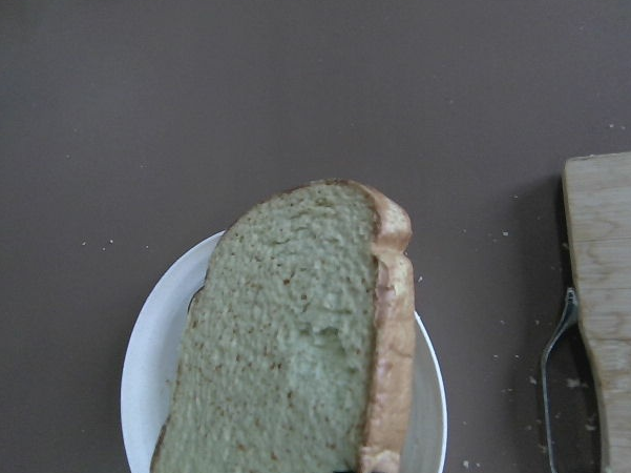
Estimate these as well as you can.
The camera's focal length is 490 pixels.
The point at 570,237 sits 23.0 cm from the camera.
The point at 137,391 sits 31.2 cm from the camera.
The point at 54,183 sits 40.3 cm from the camera.
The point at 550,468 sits 23.3 cm from the camera.
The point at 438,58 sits 28.6 cm from the camera.
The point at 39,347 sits 38.3 cm from the camera.
